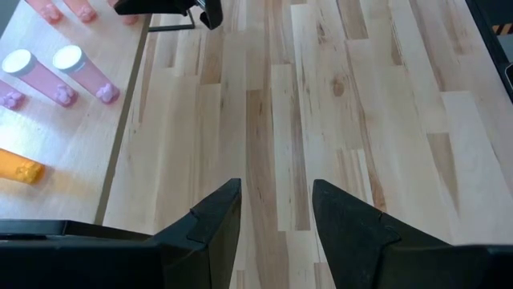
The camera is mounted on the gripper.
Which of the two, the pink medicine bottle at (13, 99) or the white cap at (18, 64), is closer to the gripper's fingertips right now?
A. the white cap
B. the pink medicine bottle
A.
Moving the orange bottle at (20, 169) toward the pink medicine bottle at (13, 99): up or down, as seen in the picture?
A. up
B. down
A.
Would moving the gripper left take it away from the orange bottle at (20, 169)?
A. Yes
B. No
B.
